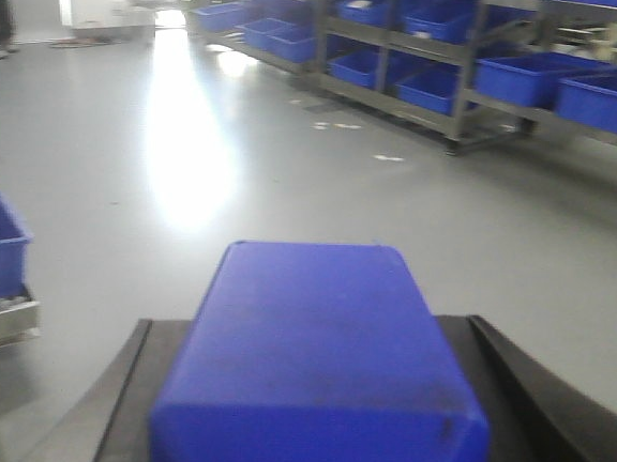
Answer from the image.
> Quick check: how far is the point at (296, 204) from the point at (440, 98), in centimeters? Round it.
123 cm
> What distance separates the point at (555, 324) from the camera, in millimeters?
1723 mm
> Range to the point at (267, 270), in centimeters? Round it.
11 cm
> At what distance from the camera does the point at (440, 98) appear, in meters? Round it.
3.02 m
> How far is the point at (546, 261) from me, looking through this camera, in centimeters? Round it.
204 cm
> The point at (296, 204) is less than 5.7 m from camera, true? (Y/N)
Y
